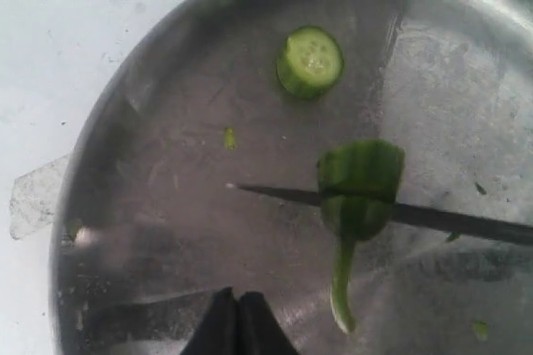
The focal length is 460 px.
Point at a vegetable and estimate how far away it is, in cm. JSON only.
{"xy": [309, 67], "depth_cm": 18.3}
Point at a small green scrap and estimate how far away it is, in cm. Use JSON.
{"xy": [480, 327], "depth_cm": 19.5}
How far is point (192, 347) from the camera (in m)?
0.088
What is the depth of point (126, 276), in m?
0.172
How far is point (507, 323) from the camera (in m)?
0.197
